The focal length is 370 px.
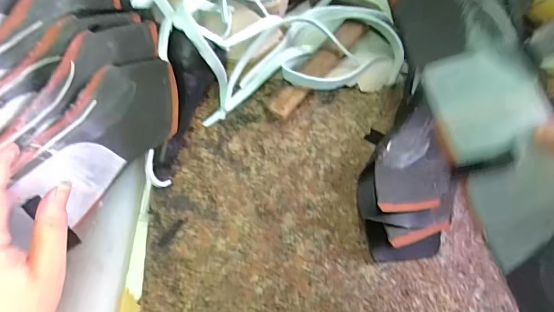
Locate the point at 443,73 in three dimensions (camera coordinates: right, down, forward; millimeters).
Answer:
(117, -58, 262)

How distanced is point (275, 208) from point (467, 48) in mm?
207

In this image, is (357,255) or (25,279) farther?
(357,255)

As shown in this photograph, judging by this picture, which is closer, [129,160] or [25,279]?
[25,279]

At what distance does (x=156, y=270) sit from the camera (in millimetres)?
336

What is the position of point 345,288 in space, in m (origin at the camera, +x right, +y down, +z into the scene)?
(0.060, 0.117, 0.327)

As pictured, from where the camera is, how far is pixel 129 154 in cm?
36.3

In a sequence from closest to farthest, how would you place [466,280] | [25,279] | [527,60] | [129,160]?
1. [25,279]
2. [527,60]
3. [466,280]
4. [129,160]

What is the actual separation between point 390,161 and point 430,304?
128 mm

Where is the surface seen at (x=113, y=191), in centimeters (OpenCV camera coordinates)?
(-15.7, 3.4, 35.7)

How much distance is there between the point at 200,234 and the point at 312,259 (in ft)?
0.349

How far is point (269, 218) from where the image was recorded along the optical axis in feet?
1.151

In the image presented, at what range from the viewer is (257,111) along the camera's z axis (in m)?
0.391

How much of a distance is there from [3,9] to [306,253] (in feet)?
1.078

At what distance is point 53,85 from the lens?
31.5 cm

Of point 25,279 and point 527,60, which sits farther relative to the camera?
point 527,60

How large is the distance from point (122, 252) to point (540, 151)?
13.51 inches

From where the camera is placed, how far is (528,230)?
248 millimetres

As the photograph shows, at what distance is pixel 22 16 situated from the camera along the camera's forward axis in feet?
1.004

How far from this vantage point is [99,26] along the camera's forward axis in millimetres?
317

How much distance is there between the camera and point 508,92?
24.0 centimetres

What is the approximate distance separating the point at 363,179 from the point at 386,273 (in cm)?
8.5

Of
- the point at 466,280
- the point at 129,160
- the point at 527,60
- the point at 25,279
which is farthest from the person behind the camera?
the point at 129,160
